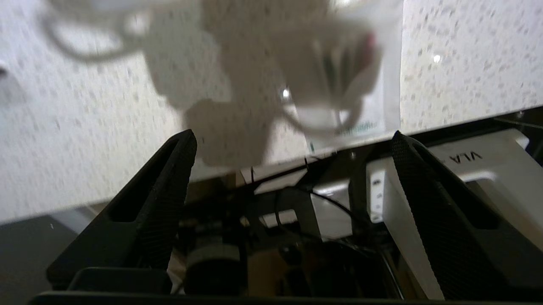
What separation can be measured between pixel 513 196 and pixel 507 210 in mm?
20

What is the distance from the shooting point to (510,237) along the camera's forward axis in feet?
0.233

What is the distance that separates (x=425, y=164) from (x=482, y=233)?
0.032 m

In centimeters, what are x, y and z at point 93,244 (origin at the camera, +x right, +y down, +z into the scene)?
(-4.2, 2.1, 6.5)

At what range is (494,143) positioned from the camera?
34.4cm

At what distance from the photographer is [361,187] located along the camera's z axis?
1.174 ft

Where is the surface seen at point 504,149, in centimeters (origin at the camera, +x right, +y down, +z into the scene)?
(28.4, -0.7, 33.7)

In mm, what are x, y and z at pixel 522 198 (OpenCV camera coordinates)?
(267, 46, 293)

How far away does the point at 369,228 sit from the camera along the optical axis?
1.350 feet

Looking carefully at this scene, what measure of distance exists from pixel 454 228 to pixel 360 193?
293mm

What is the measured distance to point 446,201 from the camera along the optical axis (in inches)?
3.29

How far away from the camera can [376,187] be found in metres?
0.360

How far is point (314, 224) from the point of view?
39.0cm

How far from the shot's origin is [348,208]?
37.5cm

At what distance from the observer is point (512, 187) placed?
30.4cm
